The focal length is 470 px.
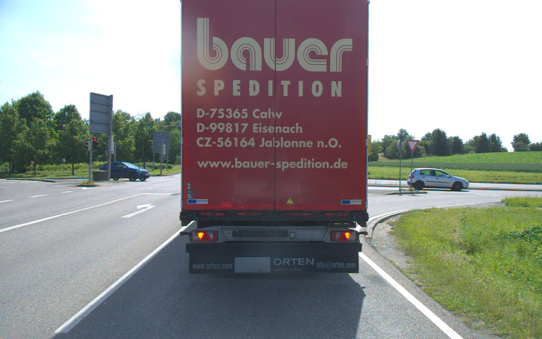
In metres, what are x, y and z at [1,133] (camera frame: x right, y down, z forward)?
(-43.57, -5.47, 75.79)

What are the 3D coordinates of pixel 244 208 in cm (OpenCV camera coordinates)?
(-35, 51, 633)

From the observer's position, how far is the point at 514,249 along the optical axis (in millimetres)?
10282

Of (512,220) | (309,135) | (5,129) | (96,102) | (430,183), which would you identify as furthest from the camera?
(5,129)

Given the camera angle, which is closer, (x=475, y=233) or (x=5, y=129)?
(x=475, y=233)

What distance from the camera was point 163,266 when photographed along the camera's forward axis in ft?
23.4

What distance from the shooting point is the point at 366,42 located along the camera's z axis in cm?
627

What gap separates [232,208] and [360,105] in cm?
219

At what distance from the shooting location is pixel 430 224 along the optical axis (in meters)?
13.9

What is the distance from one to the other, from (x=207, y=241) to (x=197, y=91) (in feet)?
6.41

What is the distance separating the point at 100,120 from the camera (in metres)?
35.4

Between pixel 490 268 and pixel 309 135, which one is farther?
pixel 490 268

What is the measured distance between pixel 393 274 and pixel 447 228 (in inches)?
313

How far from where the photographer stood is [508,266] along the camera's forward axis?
807 centimetres

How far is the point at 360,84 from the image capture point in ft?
20.8

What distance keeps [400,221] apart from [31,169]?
7885 centimetres

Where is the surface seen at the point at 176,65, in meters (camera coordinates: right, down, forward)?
(-1.26, -1.32, 6.22)

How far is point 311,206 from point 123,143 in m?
72.6

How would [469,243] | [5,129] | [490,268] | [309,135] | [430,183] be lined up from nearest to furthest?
[309,135], [490,268], [469,243], [430,183], [5,129]

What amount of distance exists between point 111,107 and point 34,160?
4369 cm

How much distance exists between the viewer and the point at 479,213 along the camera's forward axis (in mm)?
16332

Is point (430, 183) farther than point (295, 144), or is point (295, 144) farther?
point (430, 183)

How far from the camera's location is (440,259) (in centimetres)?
777
